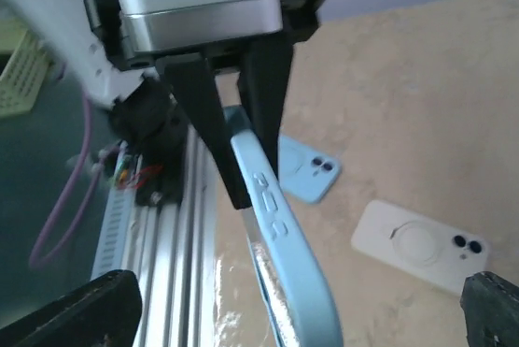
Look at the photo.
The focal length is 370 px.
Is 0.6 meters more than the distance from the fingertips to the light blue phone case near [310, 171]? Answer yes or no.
Yes.

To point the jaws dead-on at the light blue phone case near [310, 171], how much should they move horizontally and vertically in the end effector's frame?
Right 0.010 meters, down 0.164 meters.

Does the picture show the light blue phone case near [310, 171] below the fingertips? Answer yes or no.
No.

